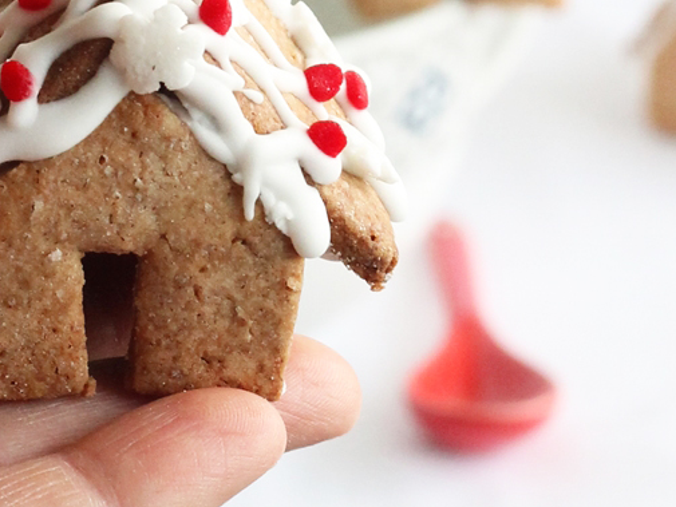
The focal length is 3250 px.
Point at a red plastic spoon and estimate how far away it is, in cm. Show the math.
Position in the image: (474, 368)
Edges: (438, 222), (493, 448)
Size in pixels = sqrt((493 - 438)^2 + (448 - 222)^2) = 233 px
True size: about 4.3 cm
Distance from the camera = focal length * true size / size in pixels = 3250 * 4.3 / 233 = 60.0 cm
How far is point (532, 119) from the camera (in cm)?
70.2
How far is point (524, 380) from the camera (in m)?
0.605
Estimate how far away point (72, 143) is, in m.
0.456
